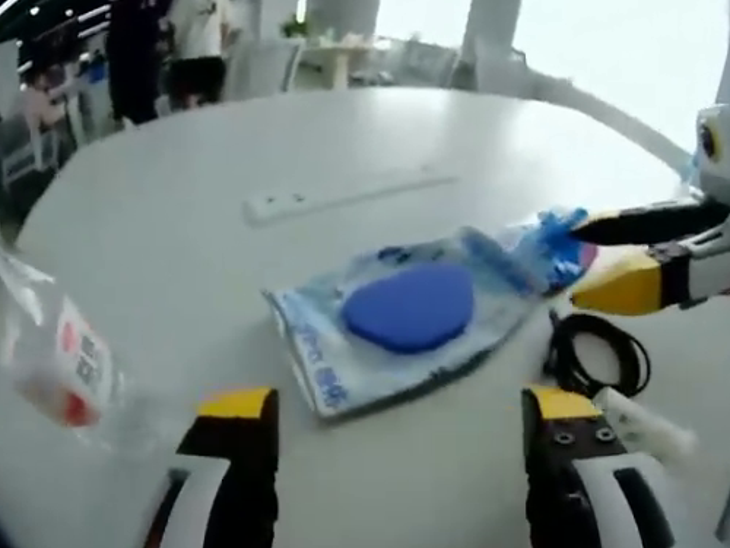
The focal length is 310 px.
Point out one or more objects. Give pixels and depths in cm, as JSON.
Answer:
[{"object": "white power strip", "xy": [333, 192], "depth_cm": 36.0}]

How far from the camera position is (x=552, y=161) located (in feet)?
1.788

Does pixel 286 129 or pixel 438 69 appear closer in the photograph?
pixel 286 129

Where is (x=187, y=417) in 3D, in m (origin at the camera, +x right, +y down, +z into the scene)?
(-0.118, 0.093, 0.163)

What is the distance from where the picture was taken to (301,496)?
0.139m

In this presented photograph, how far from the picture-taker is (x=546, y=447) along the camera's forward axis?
0.210 feet

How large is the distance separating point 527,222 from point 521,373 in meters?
0.222

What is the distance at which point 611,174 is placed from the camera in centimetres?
57.5

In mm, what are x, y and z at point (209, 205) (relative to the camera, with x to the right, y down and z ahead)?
(-187, -79, 330)

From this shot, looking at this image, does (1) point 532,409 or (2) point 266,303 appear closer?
(1) point 532,409

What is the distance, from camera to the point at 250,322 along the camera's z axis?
0.223 meters

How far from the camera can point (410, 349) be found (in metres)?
0.203

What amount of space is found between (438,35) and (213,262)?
3.561m

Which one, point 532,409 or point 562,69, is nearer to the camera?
point 532,409

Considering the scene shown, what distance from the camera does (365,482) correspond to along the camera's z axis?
0.485ft

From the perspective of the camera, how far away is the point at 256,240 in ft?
0.954

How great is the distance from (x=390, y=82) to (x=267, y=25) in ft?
11.442

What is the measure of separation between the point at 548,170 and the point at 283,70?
133.9 cm
